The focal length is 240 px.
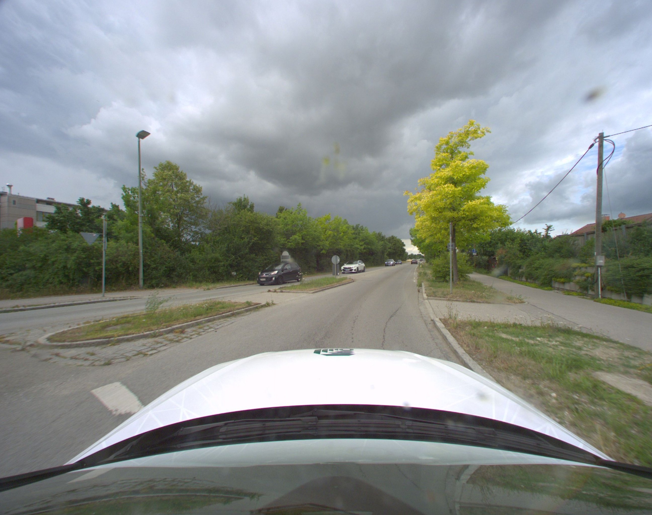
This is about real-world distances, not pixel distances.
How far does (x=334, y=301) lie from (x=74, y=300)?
10.00 meters

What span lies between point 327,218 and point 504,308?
2841 centimetres

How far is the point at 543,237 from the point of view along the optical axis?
58.1 feet

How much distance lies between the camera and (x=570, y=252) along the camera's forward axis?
14.6 m

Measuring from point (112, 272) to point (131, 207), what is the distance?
383 cm

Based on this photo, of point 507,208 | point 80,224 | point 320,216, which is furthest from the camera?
point 320,216

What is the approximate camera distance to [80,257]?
11423 millimetres

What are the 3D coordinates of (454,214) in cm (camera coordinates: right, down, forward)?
(491, -163, 965)

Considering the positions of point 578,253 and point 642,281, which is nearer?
point 642,281

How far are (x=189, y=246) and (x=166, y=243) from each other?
4.21 metres

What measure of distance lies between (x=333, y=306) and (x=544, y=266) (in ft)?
50.9

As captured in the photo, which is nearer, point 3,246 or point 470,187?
point 470,187

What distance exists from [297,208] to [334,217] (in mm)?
8146

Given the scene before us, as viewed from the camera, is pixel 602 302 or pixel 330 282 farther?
pixel 330 282

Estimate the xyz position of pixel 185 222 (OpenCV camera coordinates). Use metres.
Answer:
(-12.84, -2.94, 21.56)

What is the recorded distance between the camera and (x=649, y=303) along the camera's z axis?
25.3 ft

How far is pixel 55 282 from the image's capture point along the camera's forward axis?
10716 millimetres

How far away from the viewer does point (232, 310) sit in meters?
6.70

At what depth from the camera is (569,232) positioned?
1492 centimetres

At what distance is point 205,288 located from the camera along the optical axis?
13.4 m

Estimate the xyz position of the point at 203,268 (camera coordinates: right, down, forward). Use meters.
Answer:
(-8.41, 0.80, 16.10)

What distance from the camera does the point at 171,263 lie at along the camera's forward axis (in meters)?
14.8

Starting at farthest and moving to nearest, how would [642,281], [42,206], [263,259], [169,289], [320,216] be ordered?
[42,206], [320,216], [263,259], [169,289], [642,281]
